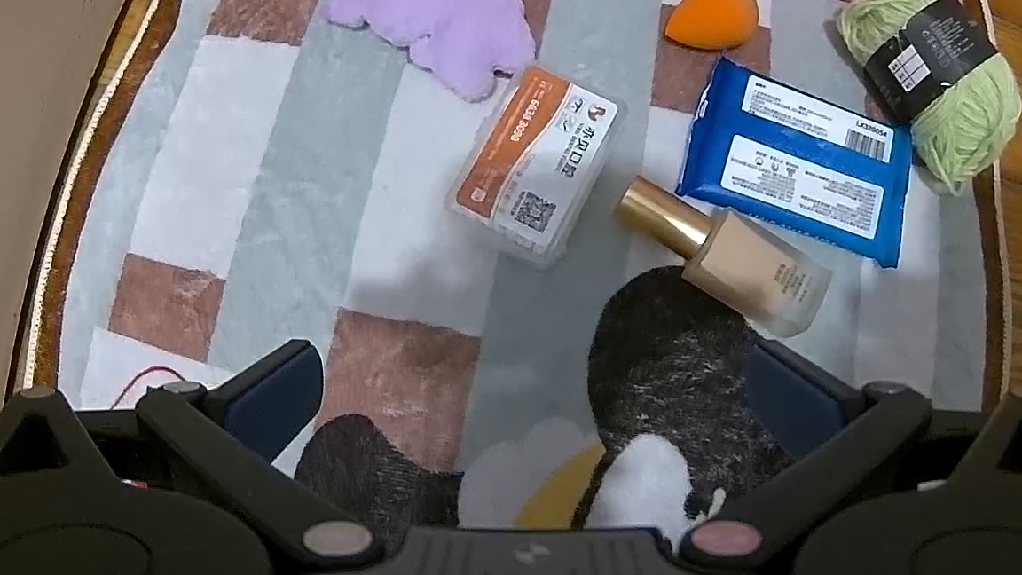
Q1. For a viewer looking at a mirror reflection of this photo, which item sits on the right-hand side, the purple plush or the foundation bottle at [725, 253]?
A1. the purple plush

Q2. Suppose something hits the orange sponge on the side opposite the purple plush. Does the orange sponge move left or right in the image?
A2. left

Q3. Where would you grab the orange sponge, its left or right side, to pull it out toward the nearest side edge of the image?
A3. right

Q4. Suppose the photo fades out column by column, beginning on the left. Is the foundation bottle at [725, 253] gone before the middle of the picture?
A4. no

